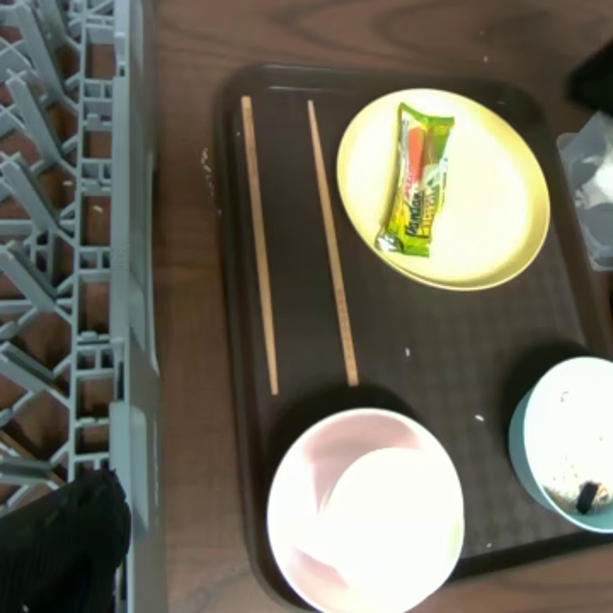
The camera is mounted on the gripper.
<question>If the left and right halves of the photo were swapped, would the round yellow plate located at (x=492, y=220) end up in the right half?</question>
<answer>no</answer>
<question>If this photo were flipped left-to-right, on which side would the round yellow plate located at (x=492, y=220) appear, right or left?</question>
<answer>left</answer>
